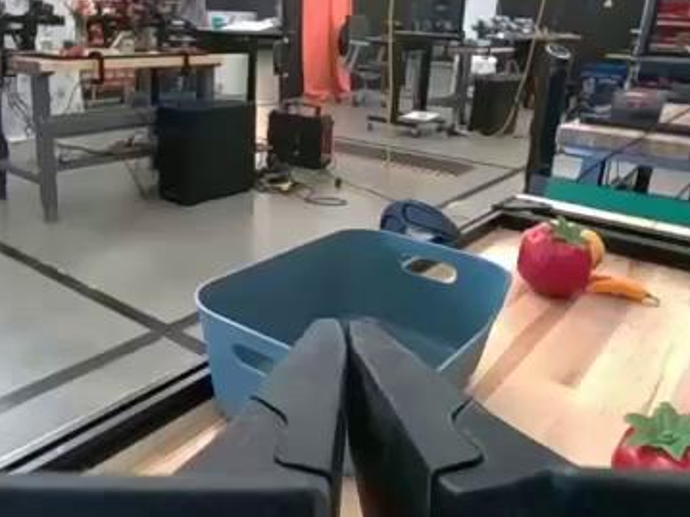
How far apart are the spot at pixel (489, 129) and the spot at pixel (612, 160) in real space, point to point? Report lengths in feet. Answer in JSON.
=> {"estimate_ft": 13.9}
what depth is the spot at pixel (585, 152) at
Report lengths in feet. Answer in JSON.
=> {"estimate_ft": 5.9}
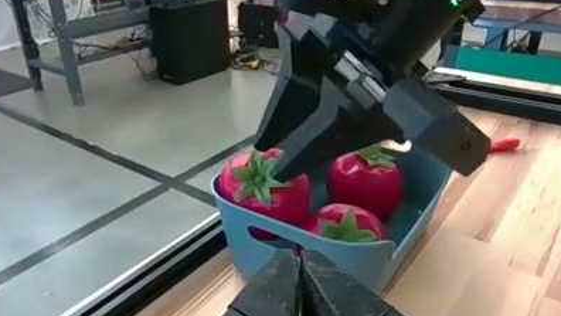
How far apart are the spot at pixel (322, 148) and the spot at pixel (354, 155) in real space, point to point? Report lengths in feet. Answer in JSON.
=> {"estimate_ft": 0.5}
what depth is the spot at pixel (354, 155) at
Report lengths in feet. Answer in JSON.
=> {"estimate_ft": 1.4}
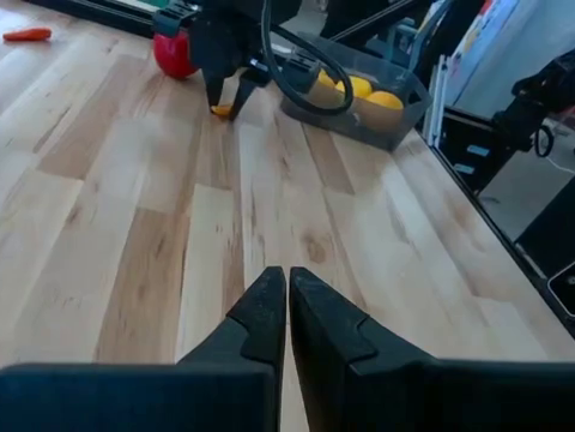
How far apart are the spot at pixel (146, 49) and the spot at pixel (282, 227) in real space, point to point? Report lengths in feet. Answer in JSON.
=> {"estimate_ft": 1.2}
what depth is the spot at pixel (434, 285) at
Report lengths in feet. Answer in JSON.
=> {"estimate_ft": 1.2}
